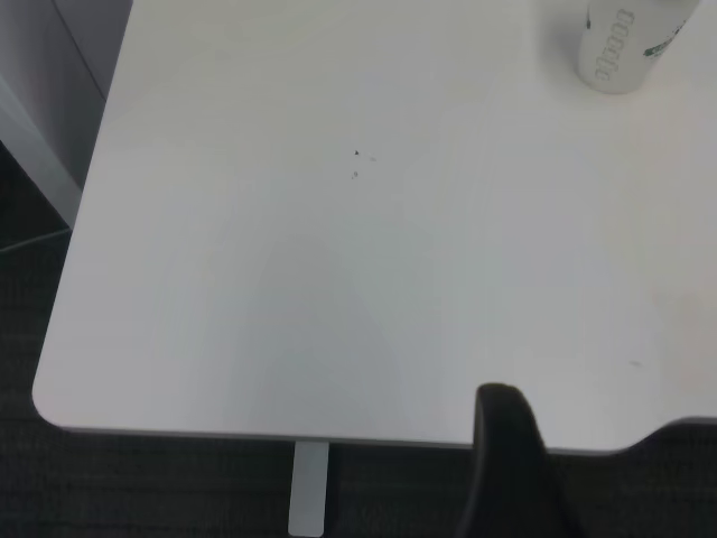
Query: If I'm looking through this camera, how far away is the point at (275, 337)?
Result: 0.513 m
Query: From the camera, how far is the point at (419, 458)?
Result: 1.211 m
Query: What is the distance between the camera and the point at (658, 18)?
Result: 0.517 m
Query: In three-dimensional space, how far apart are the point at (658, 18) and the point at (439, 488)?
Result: 0.879 m
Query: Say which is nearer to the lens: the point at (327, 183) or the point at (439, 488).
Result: the point at (327, 183)
